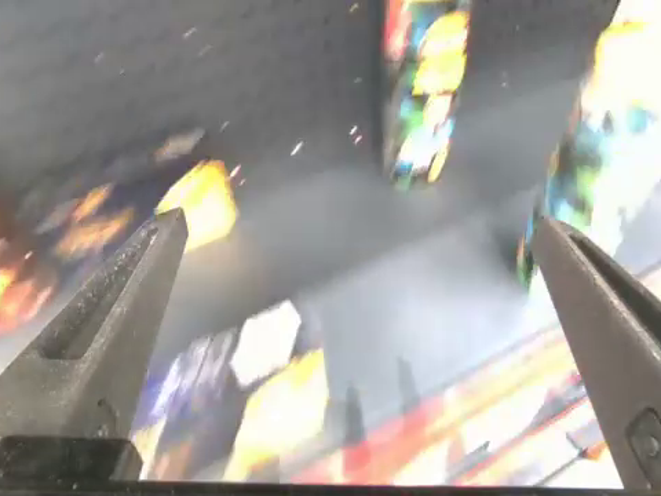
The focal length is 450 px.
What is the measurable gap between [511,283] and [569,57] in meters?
0.384

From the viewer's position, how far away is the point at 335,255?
43.1 centimetres

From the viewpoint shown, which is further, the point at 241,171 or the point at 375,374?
the point at 241,171

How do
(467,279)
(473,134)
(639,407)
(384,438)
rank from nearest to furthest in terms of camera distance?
(639,407) < (384,438) < (467,279) < (473,134)

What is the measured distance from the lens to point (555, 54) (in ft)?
1.959

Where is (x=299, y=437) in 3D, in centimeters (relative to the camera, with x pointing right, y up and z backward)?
(-2.2, -13.4, -31.6)

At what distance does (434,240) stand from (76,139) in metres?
0.335

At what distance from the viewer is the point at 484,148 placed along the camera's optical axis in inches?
21.39

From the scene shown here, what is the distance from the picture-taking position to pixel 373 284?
0.407 meters

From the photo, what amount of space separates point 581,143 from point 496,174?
0.258 meters

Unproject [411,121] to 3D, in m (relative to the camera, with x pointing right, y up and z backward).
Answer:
(0.078, 0.123, -0.443)

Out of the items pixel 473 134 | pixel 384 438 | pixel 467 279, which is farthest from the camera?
pixel 473 134

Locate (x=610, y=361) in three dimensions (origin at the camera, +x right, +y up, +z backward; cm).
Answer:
(5.5, -2.2, -8.8)

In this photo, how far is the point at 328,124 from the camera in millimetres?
495

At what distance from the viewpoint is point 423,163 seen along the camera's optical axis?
478 millimetres

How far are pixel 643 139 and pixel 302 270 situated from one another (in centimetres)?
27.4

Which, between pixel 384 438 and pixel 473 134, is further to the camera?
pixel 473 134

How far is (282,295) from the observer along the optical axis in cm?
39.9

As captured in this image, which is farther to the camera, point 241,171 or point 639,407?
point 241,171

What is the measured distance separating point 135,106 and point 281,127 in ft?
0.473

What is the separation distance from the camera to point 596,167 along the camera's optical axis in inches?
10.14

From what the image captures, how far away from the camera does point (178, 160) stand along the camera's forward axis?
428 mm

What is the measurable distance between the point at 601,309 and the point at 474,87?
0.539 meters
